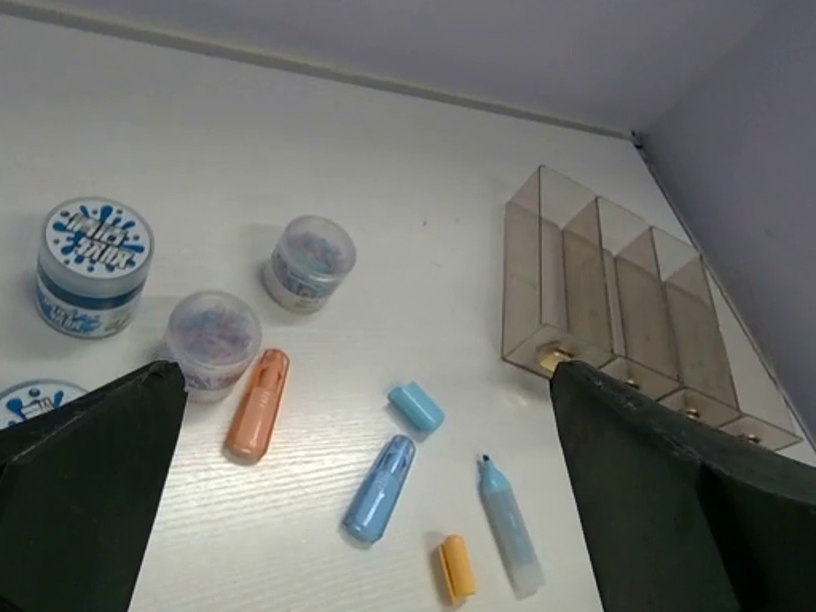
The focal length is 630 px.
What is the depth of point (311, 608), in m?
0.386
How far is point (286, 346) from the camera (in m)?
0.479
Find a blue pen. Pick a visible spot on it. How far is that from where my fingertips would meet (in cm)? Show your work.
Where the fingertips would meet: pixel (365, 372), depth: about 14.9 cm
Blue pen: pixel (521, 564), depth: about 46.3 cm
Forward = object depth - fingertip depth = 46.3 - 14.9 = 31.4 cm
Right of the fingertips: about 10.4 cm
Down from the fingertips: about 17.8 cm
Distance = sqrt(forward^2 + right^2 + down^2) = sqrt(31.4^2 + 10.4^2 + 17.8^2) = 37.6 cm
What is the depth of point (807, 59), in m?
0.797
